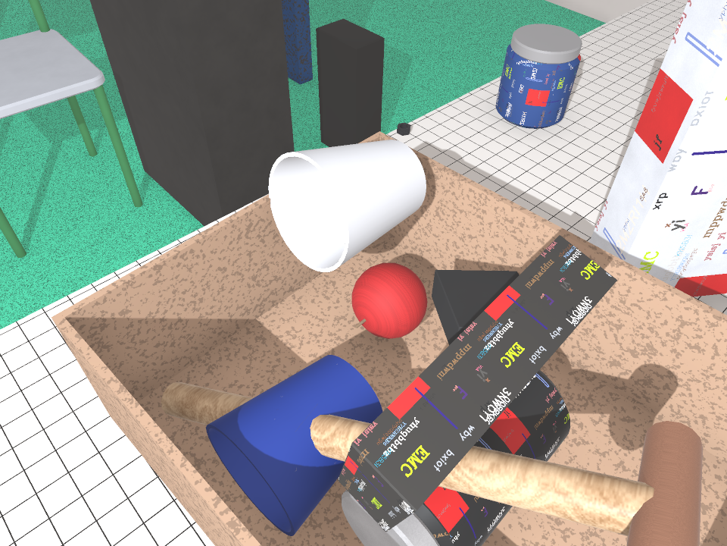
[request] Tell me the depth offset from the cup @ [362, 192] to the jar @ [538, 75]. Round it.
[reply] 11 inches
[request] Which one is closer to the lens, the box @ [470, 384] or point [647, 325], in this image?
[reply] The box @ [470, 384]
[request] Checking: how far is point [241, 471] from my camera right now? Round it.
[reply] 16 inches
[request] The jar @ [538, 75] is how far from the box @ [470, 384]? Round it.
[reply] 21 inches
[request] From where this photo was taken, how far away is point [493, 354]? Round it.
[reply] 11 inches
[request] i need the depth for point [291, 231]
Round it.
[reply] 18 inches
[request] Seen from the camera, which is farther off, point [70, 196] or point [472, 524]?
[reply] Point [70, 196]
